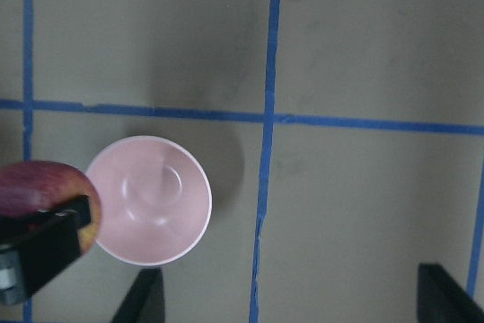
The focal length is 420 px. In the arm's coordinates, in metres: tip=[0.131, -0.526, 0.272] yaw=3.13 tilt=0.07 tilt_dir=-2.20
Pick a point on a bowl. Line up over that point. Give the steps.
Bowl: pixel (152, 185)
Spot straight below the gripper: (260, 168)
Gap right in the picture ~ -0.112 m
Gap up in the picture ~ -0.014 m
Picture right, in the arm's axes = (cos(yaw), sin(yaw)) = (cos(3.13), sin(3.13)) = (-1.000, 0.012)
Picture up, in the arm's axes = (-sin(yaw), cos(yaw)) = (-0.012, -1.000)
Move = gap right * picture right + gap up * picture up = -0.112 * (-1.000, 0.012) + (-0.014) * (-0.012, -1.000) = (0.112, 0.013) m
Goal = tip + move = (0.131, -0.526) + (0.112, 0.013) = (0.243, -0.513) m
Length of the move = sqrt(0.112**2 + 0.013**2) = 0.113 m
Lined up before the move (within 0.02 m)? 0.113 >= 0.02, so no
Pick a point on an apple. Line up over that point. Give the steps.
Apple: pixel (14, 197)
Spot straight below the gripper: (260, 168)
Gap right in the picture ~ -0.177 m
Gap up in the picture ~ 0.006 m, ignoring height (the point only appears below the landing spot because of the viewpoint)
Picture right, in the arm's axes = (cos(yaw), sin(yaw)) = (cos(3.13), sin(3.13)) = (-1.000, 0.012)
Picture up, in the arm's axes = (-sin(yaw), cos(yaw)) = (-0.012, -1.000)
Move = gap right * picture right + gap up * picture up = -0.177 * (-1.000, 0.012) + 0.006 * (-0.012, -1.000) = (0.177, -0.008) m
Goal = tip + move = (0.131, -0.526) + (0.177, -0.008) = (0.308, -0.534) m
Length of the move = sqrt(0.177**2 + (-0.008)**2) = 0.177 m
Lined up before the move (within 0.02 m)? 0.177 >= 0.02, so no
